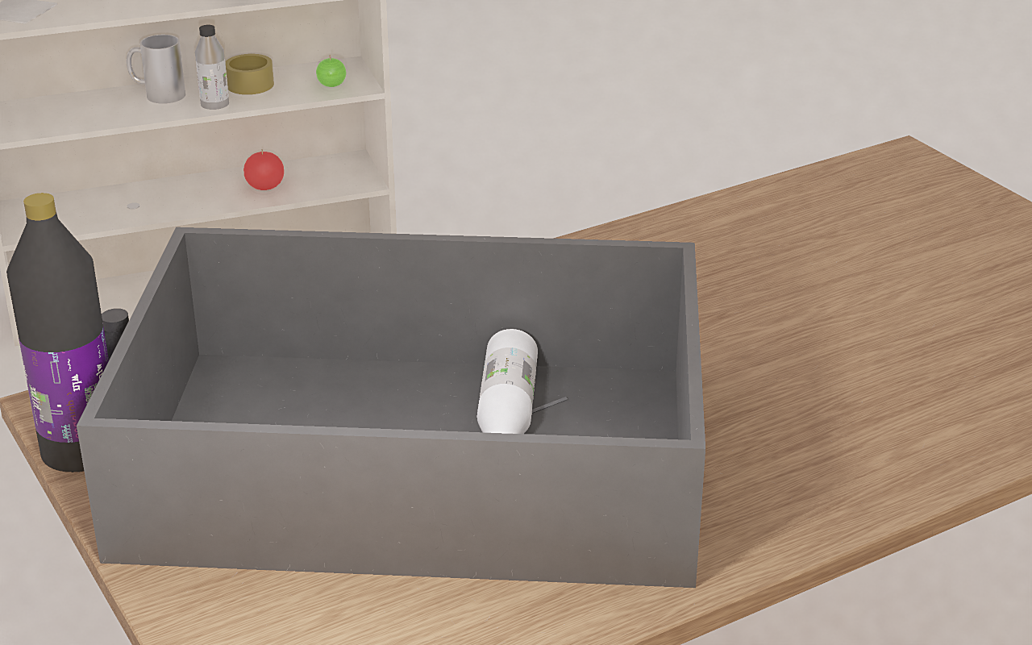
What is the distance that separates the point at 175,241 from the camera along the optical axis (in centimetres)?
191.0

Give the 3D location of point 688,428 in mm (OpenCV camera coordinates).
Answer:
(169, 104, 1642)

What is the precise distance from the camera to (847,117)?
4.269 m

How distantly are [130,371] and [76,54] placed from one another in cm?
173.4

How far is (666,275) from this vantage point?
1915mm

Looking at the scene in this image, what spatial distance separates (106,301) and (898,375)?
6.524 ft

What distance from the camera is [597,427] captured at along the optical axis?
188.4cm

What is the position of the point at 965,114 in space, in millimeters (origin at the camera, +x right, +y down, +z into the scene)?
(1152, -532, 4280)

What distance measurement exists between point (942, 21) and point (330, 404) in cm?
338.4

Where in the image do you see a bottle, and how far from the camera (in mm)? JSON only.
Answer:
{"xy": [508, 383], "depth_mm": 1853}

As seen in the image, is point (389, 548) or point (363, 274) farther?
point (363, 274)

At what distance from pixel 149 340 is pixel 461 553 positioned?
1.392 feet

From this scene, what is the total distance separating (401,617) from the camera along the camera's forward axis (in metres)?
1.619

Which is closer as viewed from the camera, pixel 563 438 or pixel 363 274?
pixel 563 438

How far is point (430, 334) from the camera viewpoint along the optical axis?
1.978m

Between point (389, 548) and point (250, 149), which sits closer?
point (389, 548)

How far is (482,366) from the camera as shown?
1.992 m

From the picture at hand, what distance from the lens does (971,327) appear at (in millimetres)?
2070
